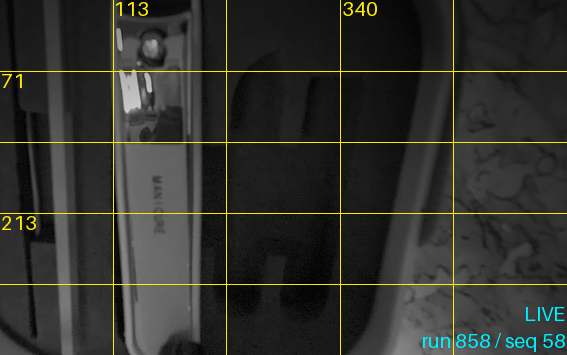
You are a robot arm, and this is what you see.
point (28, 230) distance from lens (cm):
8.1
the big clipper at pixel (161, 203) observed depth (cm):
8.3
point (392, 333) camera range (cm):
10.6
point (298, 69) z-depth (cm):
8.5
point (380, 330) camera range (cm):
10.7
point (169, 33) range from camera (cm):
7.3
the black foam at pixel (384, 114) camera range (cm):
9.2
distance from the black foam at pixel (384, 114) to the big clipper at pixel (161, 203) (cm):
5.2
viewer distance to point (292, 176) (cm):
9.7
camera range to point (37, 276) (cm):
8.4
